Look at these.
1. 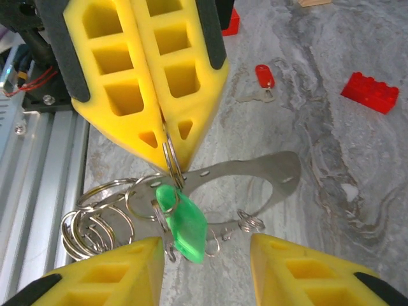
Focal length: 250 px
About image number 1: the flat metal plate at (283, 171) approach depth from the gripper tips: 7 inches.
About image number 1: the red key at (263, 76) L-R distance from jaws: Right: 3 inches.
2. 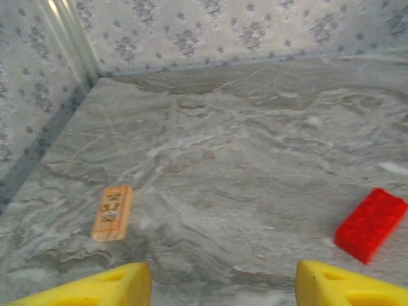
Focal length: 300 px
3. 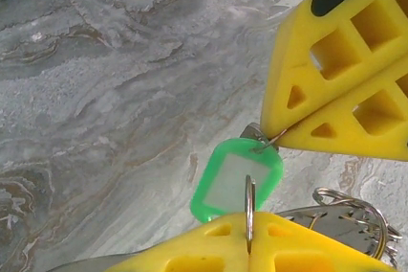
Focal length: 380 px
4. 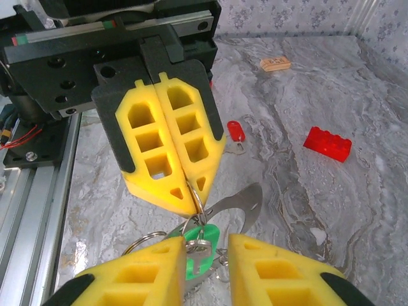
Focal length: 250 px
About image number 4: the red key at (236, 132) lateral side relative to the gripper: Right.
